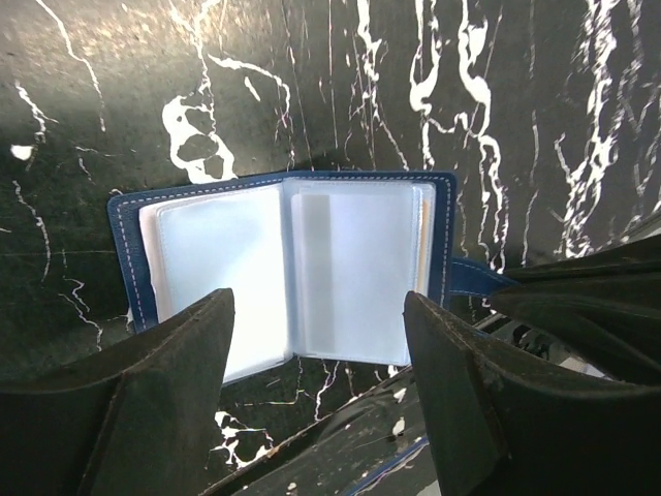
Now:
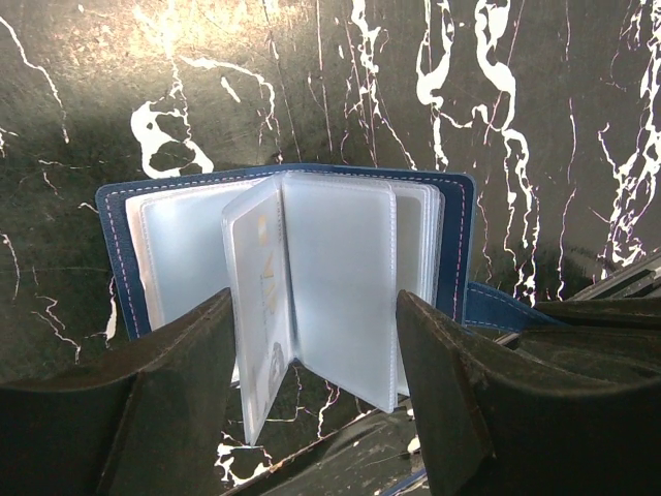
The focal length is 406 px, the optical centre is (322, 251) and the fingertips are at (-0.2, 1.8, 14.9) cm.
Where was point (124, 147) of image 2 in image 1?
[155, 137]
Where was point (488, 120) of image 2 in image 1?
[467, 126]
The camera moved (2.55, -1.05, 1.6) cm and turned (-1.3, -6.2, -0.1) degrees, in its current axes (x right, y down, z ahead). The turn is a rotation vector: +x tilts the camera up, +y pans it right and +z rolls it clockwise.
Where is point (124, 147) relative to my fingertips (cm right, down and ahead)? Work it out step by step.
Same point in image 1: (155, 137)
Lens distortion: small
With the camera's turn undone = (155, 137) rotated by (1.3, 6.2, 0.1) degrees = (204, 131)
Parallax in x = 204 - 124 = 80 px
Pixels from centre = 204 - 322 = -118 px
Depth = (focal length × move right - pixels from centre × move ahead) / parallax = (406 × 2.55 - (-118) × 1.6) / 80 = (1035.3 - (-188.8)) / 80 = 1224.1 / 80 = 15.3 cm
Right of the camera = (x - centre x) × depth / focal length = (124 - 322) × 15.3 / 406 = -7.5 cm
Down from the camera = (y - centre y) × depth / focal length = (147 - 251) × 15.3 / 406 = -3.9 cm
Offset = (right, down, depth) - fingertips = (-7.5, -3.9, 15.3) - (-0.2, 1.8, 14.9) = (-7.3, -5.7, 0.4) cm
Between the fingers? no
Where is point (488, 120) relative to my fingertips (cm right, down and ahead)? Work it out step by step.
Same point in image 1: (467, 126)
Lens distortion: small
With the camera's turn undone = (467, 126) rotated by (1.3, 6.2, 0.1) degrees = (520, 110)
Parallax in x = 520 - 488 = 32 px
Pixels from centre = 520 - 322 = 198 px
Depth = (focal length × move right - pixels from centre × move ahead) / parallax = (406 × 2.55 - 198 × 1.6) / 32 = (1035.3 - 316.8) / 32 = 718.5 / 32 = 22.5 cm
Right of the camera = (x - centre x) × depth / focal length = (488 - 322) × 22.5 / 406 = 9.2 cm
Down from the camera = (y - centre y) × depth / focal length = (120 - 251) × 22.5 / 406 = -7.3 cm
Offset = (right, down, depth) - fingertips = (9.2, -7.3, 22.5) - (-0.2, 1.8, 14.9) = (9.4, -9.1, 7.6) cm
Between the fingers? no
